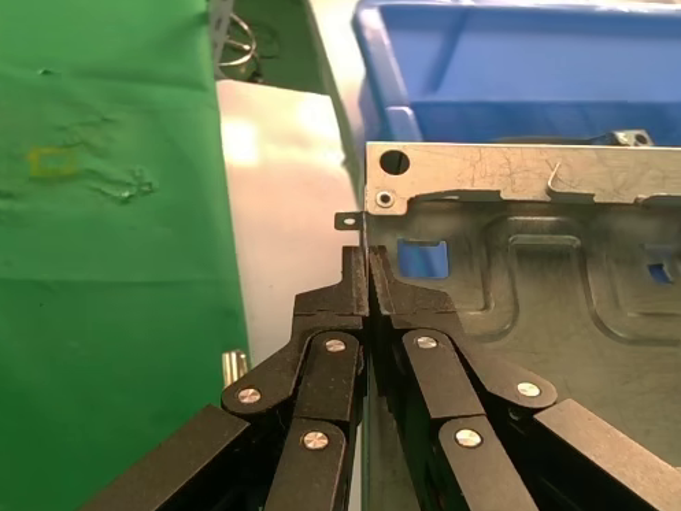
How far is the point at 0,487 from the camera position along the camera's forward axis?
18.55 inches

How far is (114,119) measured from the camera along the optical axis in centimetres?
71.7

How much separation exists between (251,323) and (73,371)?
0.647ft

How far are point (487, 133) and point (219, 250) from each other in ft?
1.216

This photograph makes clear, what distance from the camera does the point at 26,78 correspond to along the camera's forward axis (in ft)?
2.285

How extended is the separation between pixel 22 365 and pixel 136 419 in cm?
11.1

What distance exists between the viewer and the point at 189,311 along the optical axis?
2.031ft

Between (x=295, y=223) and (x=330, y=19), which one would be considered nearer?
(x=330, y=19)

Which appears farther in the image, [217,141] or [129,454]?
[217,141]

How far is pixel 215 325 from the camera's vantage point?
2.040 feet

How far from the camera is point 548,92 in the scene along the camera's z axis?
0.419 metres

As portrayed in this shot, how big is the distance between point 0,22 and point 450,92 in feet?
2.004

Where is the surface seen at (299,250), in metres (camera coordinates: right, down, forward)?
(-0.052, -0.007, 0.758)

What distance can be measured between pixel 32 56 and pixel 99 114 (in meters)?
0.110

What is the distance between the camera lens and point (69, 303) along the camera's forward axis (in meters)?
0.575

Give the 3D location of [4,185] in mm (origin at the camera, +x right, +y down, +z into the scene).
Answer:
(-347, -72, 612)

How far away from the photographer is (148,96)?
758mm

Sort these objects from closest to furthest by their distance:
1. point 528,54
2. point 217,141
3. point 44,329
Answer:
point 528,54, point 44,329, point 217,141

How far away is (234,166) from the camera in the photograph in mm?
812

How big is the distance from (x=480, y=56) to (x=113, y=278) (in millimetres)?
418

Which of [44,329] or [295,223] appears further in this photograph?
[295,223]

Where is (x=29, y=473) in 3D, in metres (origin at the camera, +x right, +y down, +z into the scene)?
(-0.256, 0.180, 0.484)

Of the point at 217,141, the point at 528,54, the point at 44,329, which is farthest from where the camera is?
the point at 217,141
